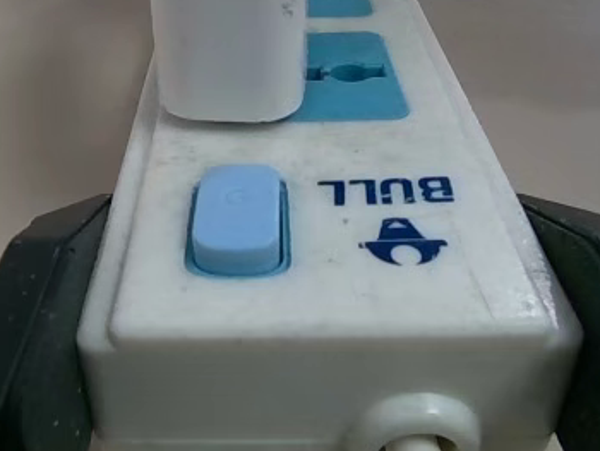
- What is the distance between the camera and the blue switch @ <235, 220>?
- ~84 millimetres
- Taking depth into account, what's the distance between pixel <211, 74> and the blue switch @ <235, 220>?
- ~26 millimetres
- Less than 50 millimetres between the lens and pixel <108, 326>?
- No
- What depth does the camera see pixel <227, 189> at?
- ~88 millimetres
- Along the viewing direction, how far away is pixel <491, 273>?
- ~83 millimetres
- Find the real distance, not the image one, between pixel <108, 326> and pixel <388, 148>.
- ~49 millimetres
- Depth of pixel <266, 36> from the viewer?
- ~94 millimetres
